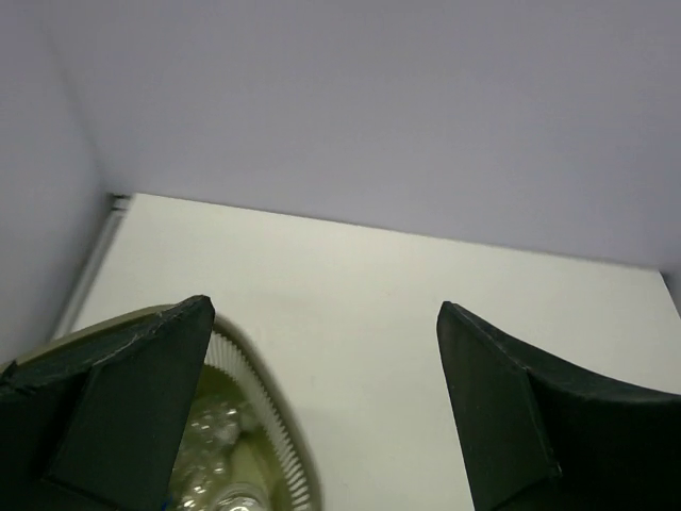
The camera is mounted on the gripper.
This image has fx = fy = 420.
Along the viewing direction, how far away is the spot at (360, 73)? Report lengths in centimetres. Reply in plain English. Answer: Along the camera's viewing axis, the spot at (360, 73) is 54.8 centimetres out.
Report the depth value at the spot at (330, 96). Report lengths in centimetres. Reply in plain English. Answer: Along the camera's viewing axis, the spot at (330, 96) is 57.9 centimetres out.
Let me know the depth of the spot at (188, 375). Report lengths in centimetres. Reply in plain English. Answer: The estimated depth of the spot at (188, 375) from the camera is 12.9 centimetres.
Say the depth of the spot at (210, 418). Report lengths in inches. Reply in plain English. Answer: The camera is separated from the spot at (210, 418) by 19.0 inches.
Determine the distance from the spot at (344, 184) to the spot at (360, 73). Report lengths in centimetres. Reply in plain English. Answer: Measured in 3D, the distance from the spot at (344, 184) to the spot at (360, 73) is 21.4 centimetres.
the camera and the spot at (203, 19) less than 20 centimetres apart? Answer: no
